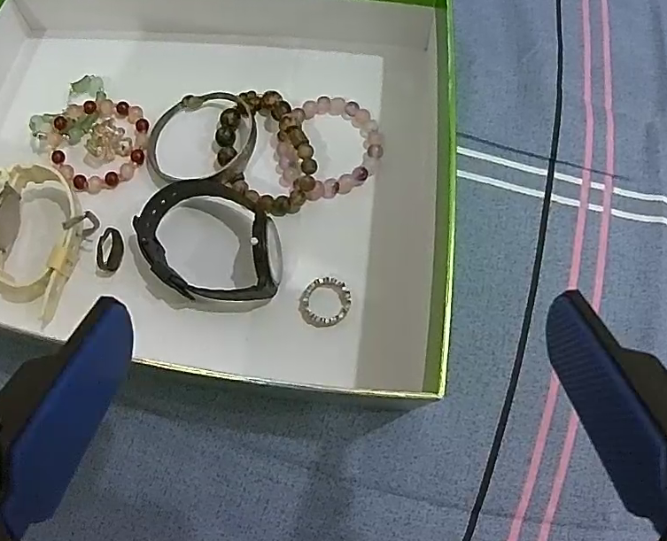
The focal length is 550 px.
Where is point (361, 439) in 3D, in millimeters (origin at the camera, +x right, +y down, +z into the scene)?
(12, 77, 237)

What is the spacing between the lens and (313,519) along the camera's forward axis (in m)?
0.226

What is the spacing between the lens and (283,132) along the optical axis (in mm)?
265

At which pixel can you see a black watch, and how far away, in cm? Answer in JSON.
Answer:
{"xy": [211, 251], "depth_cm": 26.2}

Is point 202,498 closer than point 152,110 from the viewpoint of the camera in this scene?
Yes

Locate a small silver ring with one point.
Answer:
(323, 302)

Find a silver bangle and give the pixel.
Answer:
(199, 141)

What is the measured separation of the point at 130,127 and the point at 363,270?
152 millimetres

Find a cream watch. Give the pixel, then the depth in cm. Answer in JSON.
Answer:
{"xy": [20, 238], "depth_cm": 26.4}

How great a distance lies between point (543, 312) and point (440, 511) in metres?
0.106

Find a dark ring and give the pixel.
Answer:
[106,251]

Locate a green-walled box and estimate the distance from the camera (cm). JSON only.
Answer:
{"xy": [445, 141], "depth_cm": 20.8}

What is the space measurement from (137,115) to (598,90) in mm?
272

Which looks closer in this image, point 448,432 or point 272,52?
point 448,432

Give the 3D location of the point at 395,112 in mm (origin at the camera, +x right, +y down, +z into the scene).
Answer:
(33, -85, 283)

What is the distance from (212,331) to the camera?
251 mm

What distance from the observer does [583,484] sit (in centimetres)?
22.6

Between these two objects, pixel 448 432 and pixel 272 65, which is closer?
pixel 448 432

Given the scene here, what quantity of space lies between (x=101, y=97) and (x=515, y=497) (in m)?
0.302

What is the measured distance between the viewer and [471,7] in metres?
0.309

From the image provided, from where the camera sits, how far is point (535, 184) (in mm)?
273

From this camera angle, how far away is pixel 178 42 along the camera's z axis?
0.983 feet

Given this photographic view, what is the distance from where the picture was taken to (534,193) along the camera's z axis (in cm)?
27.1
